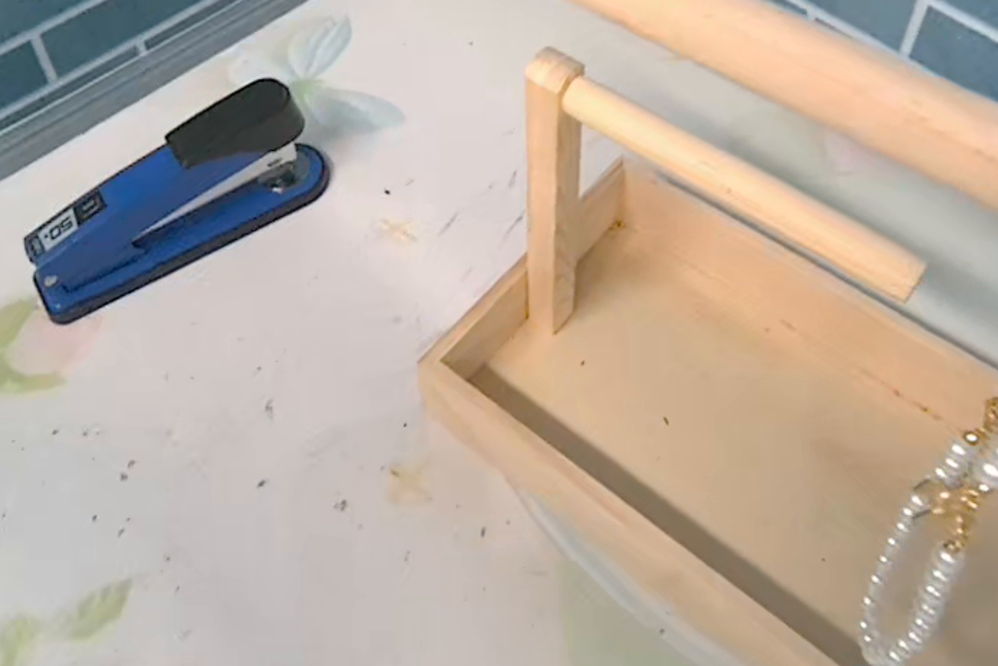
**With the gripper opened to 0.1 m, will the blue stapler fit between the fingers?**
yes

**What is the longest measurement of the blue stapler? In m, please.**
It measures roughly 0.145 m.

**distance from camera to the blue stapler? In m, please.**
Somewhere near 0.494 m.

